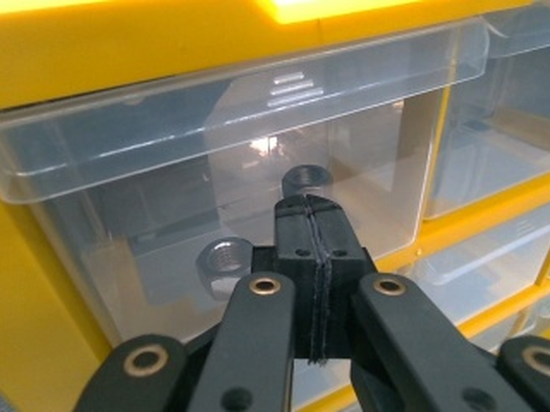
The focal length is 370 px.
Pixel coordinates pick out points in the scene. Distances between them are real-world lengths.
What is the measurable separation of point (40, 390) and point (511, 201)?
0.634 feet

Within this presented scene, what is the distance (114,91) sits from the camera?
7.1cm

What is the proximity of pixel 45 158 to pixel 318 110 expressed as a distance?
0.061m

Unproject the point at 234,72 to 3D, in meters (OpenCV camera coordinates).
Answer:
(-0.009, -0.028, 0.079)

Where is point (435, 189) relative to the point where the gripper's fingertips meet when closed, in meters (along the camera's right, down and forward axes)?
(0.058, -0.014, 0.038)

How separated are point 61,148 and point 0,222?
1.9cm

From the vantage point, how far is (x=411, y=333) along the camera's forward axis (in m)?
0.062

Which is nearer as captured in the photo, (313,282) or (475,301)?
(313,282)

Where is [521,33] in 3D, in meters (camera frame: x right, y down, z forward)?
(0.071, -0.050, 0.109)

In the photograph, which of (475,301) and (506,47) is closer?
(506,47)

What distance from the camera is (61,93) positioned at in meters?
0.064

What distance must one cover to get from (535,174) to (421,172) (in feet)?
0.260

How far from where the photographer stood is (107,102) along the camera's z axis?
7.1 centimetres

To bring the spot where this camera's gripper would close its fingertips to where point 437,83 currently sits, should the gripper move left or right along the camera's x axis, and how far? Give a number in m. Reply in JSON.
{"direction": "right", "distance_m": 0.039}

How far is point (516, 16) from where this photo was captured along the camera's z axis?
10.7cm

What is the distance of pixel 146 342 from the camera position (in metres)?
0.061

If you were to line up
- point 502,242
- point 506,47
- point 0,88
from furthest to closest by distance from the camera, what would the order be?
point 502,242 → point 506,47 → point 0,88

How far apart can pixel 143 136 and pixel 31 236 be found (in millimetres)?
33

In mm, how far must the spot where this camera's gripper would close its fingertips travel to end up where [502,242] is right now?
120

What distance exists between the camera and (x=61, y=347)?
0.307 ft

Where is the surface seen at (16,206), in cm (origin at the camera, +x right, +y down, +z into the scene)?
(-5.3, 0.0, 7.4)

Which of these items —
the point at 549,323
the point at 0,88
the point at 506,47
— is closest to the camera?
the point at 0,88

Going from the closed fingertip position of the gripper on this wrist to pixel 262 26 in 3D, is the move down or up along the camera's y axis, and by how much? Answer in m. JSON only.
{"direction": "up", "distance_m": 0.043}

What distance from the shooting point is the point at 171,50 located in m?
0.069

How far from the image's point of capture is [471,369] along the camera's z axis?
54 mm

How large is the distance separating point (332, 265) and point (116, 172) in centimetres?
4.9

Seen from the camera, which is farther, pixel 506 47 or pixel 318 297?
pixel 506 47
